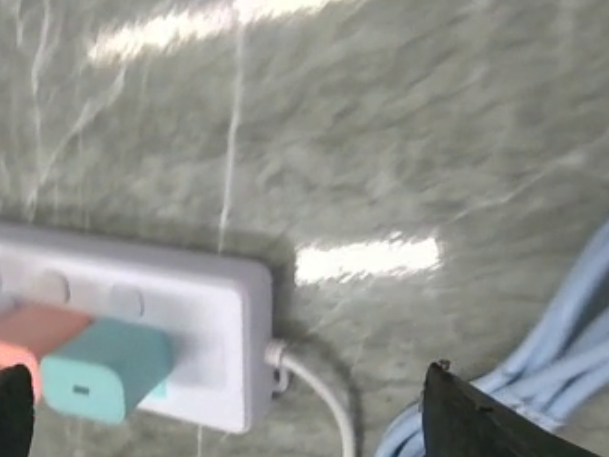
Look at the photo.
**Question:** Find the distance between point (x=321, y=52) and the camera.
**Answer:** approximately 30 cm

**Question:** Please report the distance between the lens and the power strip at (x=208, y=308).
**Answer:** approximately 31 cm

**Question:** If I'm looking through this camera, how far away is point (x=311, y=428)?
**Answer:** approximately 35 cm

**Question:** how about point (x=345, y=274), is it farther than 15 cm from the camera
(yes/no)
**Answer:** yes

